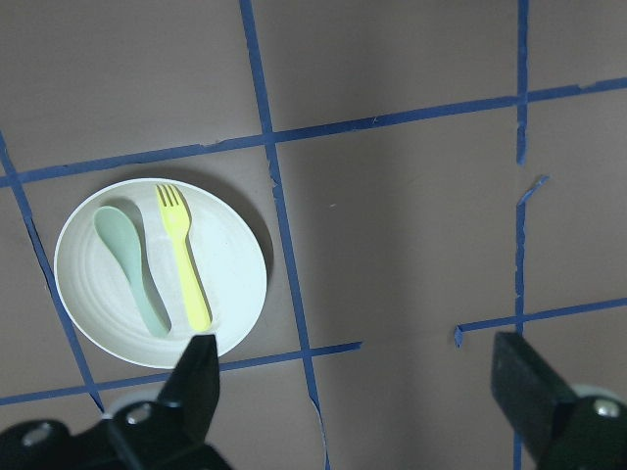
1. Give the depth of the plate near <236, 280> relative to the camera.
462 millimeters
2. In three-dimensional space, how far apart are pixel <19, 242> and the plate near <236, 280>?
211 millimeters
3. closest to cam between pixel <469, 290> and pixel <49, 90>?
pixel <49, 90>
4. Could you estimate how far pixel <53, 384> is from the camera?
493 millimeters
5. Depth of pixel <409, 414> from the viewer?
536 millimeters
